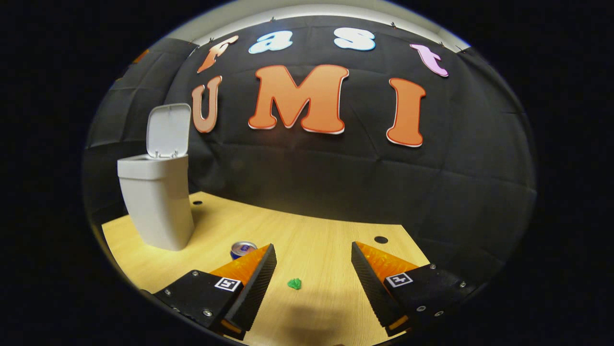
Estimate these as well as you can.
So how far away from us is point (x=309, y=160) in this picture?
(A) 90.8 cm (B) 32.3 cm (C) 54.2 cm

C

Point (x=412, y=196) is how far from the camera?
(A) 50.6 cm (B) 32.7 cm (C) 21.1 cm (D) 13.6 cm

A

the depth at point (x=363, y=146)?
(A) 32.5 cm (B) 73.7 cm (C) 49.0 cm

C

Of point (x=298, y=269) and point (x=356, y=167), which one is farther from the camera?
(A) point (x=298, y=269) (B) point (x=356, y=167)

B

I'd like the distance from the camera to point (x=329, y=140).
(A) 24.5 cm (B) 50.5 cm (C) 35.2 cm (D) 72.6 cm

B

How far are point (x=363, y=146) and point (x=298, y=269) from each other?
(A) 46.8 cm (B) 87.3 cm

A

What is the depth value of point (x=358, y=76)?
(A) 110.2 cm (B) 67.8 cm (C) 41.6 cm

C

